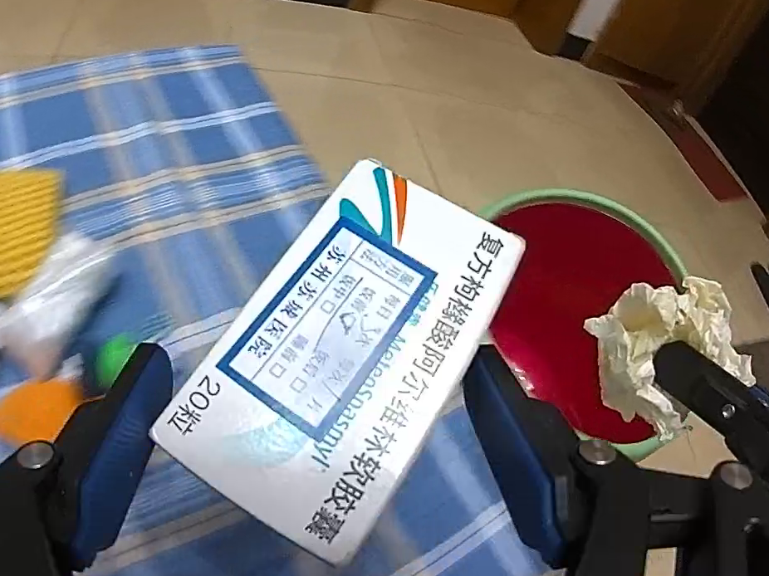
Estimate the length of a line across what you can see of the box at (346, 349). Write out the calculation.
True span ~ 4.8 cm
Edge pixels: (256, 289), (439, 411)
Apparent span = sqrt((439 - 256)**2 + (411 - 289)**2) = 220 px
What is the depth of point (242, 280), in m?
0.27
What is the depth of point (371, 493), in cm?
9.0
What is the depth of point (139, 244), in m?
0.27
